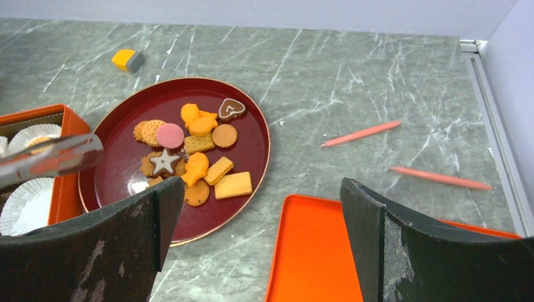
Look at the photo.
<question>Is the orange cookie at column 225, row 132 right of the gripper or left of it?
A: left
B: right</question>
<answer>A</answer>
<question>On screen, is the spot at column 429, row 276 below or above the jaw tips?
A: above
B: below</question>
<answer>B</answer>
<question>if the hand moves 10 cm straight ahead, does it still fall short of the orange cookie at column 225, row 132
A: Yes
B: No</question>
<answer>A</answer>
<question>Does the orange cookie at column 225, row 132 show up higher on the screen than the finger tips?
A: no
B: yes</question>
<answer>B</answer>
